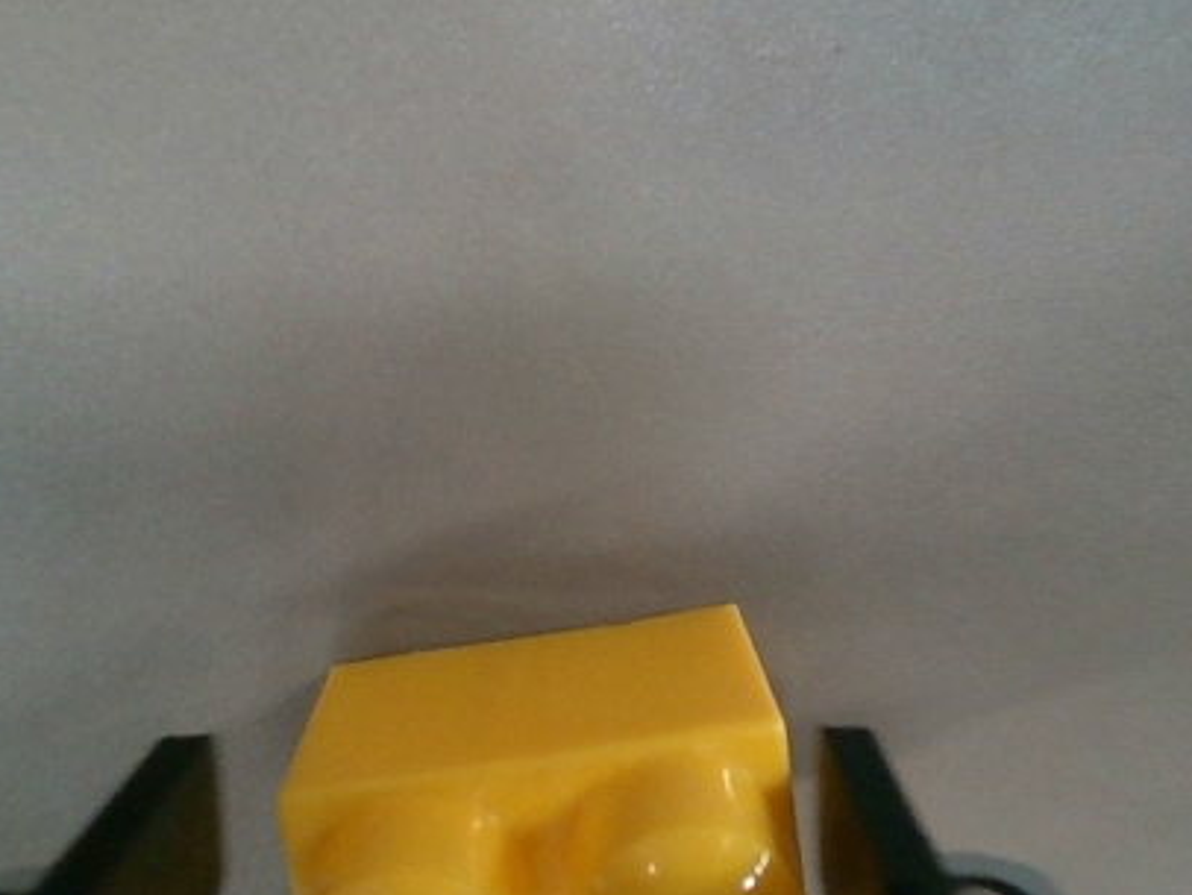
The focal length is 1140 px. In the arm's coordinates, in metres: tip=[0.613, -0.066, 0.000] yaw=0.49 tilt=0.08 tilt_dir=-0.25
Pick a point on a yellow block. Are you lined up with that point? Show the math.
Yellow block: at (541, 808)
Going straight down, the gripper lands at: (522, 765)
Error right in the image ≈ 0.003 m
Error up in the image ≈ 0.008 m, ignoring height (the point only appears below the landing spot because of the viewpoint)
Image right, in the arm's axes = (cos(yaw), sin(yaw)) = (cos(0.49), sin(0.49)) = (0.882, 0.471)
Image up, in the arm's axes = (-sin(yaw), cos(yaw)) = (-0.471, 0.882)
Move = error right × image right + error up × image up = 0.003 × (0.882, 0.471) + 0.008 × (-0.471, 0.882) = (-0.001, 0.008) m
Target = tip + move = (0.613, -0.066) + (-0.001, 0.008) = (0.612, -0.058) m
Distance to move = √((-0.001)² + 0.008²) = 0.008 m
Lined up (within 0.02 m)? 0.008 < 0.02, so yes
